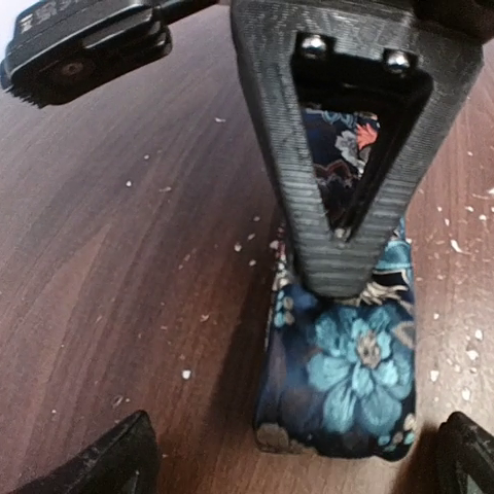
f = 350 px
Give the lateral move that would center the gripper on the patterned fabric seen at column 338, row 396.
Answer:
right by 0.9 centimetres
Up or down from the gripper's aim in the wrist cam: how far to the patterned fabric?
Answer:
up by 2.5 centimetres
